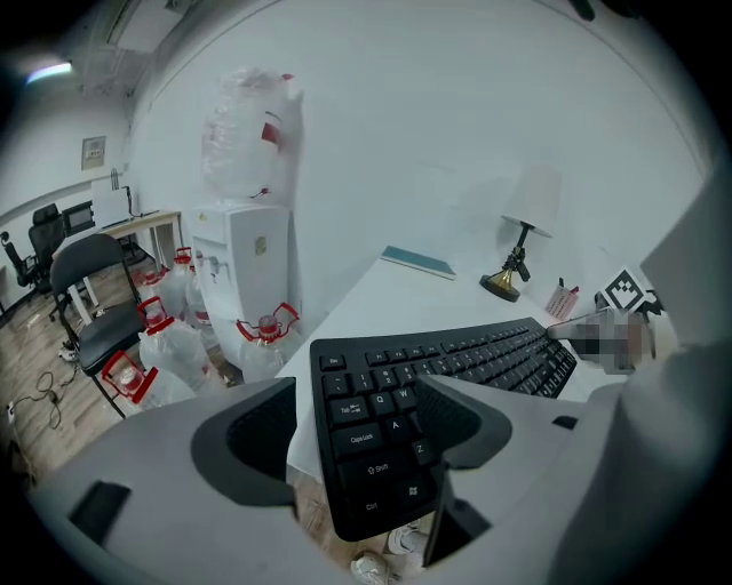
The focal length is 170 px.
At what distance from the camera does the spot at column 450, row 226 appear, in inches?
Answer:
20.3 in
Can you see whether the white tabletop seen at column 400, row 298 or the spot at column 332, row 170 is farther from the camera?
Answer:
the spot at column 332, row 170
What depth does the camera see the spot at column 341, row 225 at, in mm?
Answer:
615 mm
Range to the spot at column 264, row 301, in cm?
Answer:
64.6 cm
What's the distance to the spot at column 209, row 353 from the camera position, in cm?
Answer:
84.6 cm
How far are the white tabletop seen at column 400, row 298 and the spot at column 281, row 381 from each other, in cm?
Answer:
24.5 cm
